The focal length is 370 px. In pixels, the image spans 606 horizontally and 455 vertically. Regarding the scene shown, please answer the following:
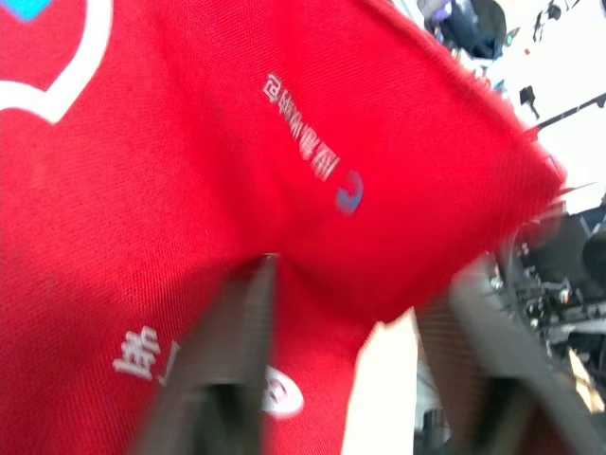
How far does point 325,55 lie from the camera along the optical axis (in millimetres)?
70

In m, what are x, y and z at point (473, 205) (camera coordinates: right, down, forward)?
(0.026, -0.004, 0.057)

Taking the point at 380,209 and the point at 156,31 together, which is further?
the point at 156,31

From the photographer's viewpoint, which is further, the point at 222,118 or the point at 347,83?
the point at 222,118

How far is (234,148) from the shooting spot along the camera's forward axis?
0.311 ft

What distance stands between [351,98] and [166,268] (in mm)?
54

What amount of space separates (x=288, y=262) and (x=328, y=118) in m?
0.039

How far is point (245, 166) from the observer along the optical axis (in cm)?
9.5

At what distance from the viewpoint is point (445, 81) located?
5.7cm

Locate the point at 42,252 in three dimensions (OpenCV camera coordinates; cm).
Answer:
(-5.0, 0.4, 7.1)

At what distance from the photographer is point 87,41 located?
0.085m

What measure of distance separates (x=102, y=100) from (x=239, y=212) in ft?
0.134

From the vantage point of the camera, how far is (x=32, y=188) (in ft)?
0.239

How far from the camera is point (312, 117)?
0.249 feet

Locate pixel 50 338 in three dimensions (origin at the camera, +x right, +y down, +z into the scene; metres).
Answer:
(-0.047, 0.020, 0.069)

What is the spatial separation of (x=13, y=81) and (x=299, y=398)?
3.82 inches

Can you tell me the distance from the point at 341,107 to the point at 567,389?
59mm

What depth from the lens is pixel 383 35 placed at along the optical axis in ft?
0.203

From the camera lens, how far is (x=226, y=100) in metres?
0.095

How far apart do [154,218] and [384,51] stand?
60 millimetres

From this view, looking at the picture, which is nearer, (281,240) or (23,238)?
(23,238)
